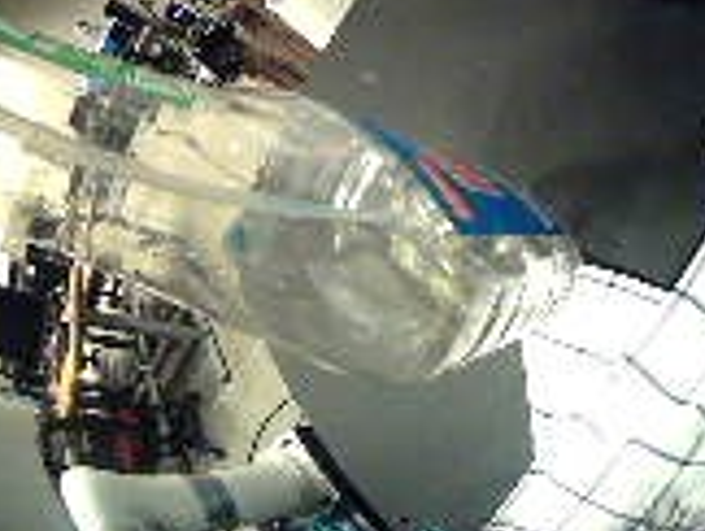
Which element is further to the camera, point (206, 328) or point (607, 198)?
point (206, 328)

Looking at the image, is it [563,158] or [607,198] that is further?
[563,158]

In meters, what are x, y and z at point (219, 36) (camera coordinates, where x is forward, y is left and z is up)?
(2.448, 1.342, 2.021)

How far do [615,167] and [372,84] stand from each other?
12.24 inches

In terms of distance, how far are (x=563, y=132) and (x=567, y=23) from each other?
0.386 feet

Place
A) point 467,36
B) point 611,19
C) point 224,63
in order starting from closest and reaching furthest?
point 611,19 → point 467,36 → point 224,63

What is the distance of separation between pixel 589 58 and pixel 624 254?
0.176 metres

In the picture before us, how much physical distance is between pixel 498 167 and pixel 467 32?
171 mm

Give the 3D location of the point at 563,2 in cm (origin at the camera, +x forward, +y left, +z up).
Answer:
(21.8, -22.6, 23.6)

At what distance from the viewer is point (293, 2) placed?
696 mm

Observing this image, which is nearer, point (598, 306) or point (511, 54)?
point (598, 306)

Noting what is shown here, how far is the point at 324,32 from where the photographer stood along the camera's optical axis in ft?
2.675

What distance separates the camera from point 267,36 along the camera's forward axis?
100.1cm

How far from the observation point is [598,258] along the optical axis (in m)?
0.230

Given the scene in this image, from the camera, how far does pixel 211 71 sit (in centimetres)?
232.3

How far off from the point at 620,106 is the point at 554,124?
0.199 ft

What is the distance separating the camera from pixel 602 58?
20.6cm

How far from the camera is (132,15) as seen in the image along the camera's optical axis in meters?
3.097

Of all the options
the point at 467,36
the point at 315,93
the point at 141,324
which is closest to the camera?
the point at 467,36

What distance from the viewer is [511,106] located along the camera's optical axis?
0.270 m

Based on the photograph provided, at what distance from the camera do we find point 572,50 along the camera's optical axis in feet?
0.730

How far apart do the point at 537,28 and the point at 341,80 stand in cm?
29.0

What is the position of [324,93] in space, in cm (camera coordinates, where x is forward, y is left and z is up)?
(45.5, 4.6, 25.6)
